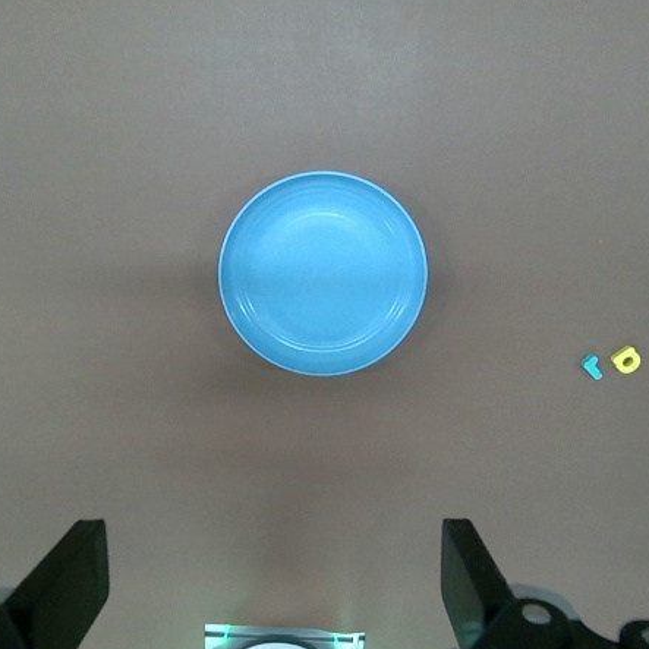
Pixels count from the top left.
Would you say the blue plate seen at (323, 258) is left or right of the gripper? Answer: For the blue plate seen at (323, 258), it's right.
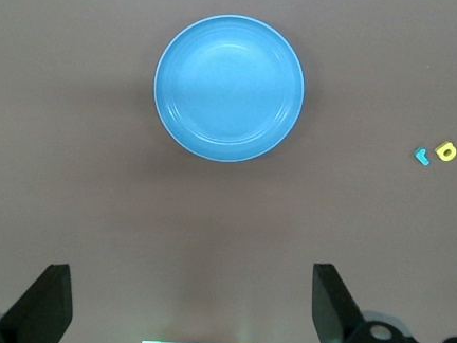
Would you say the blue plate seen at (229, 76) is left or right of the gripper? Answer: For the blue plate seen at (229, 76), it's right.
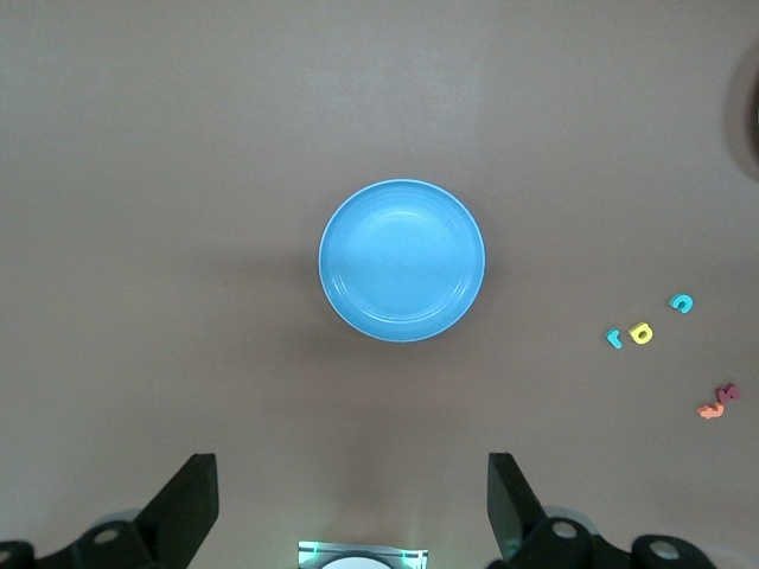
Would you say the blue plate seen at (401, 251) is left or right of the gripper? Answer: For the blue plate seen at (401, 251), it's right.
